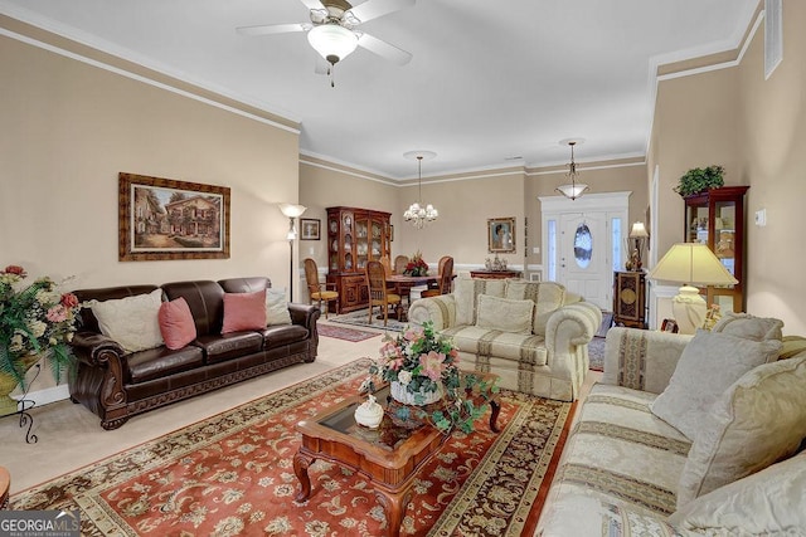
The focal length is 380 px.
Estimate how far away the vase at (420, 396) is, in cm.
202.9
